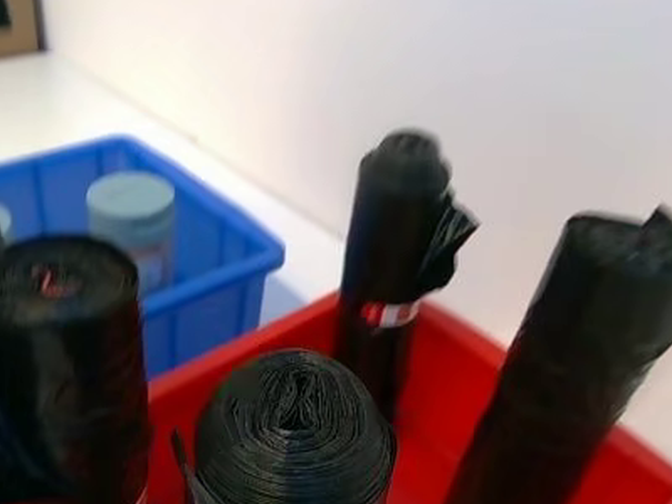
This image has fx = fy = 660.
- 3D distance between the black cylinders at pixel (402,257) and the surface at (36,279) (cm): 15.4
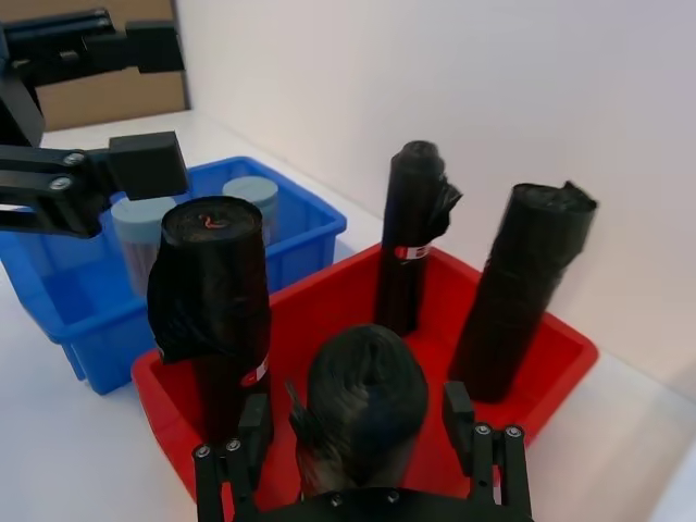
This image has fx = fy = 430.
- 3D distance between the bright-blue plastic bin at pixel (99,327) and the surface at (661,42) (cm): 39.6
